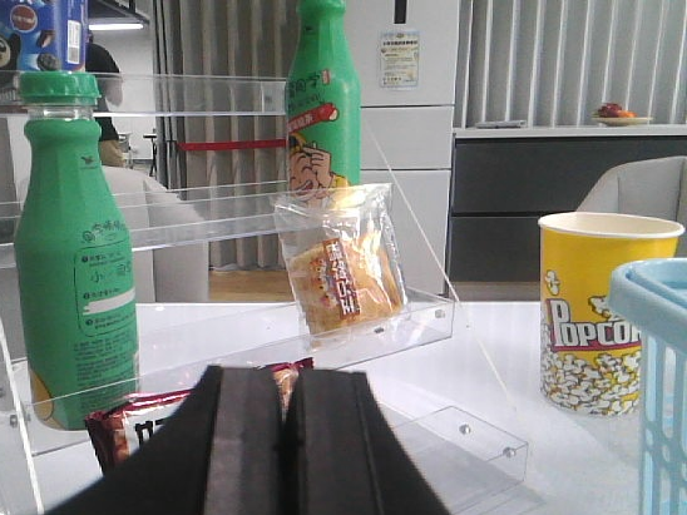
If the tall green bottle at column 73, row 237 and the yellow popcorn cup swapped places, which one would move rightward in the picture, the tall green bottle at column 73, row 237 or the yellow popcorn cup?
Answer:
the tall green bottle
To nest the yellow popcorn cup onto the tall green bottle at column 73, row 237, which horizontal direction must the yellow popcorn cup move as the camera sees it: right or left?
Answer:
left
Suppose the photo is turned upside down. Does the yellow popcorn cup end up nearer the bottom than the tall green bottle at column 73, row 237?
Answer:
no
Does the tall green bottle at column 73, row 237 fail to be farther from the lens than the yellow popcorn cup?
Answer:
yes
